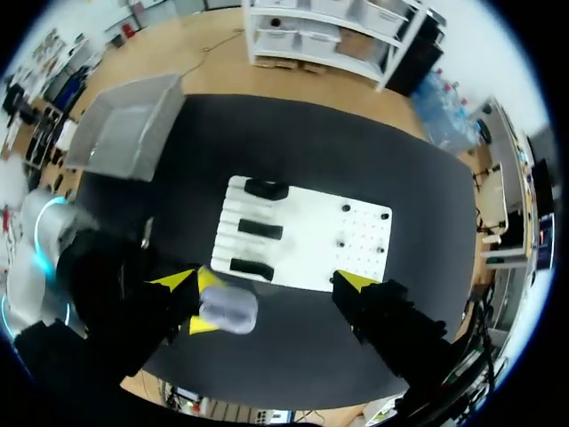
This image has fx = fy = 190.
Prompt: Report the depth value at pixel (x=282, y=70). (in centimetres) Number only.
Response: 126.8

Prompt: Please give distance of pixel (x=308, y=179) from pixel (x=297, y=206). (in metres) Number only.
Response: 0.053

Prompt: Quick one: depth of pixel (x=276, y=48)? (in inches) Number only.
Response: 43.1

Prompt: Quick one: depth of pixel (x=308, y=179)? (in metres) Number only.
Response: 0.312

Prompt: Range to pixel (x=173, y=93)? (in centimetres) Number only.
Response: 29.1

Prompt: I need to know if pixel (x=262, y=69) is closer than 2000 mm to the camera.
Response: Yes

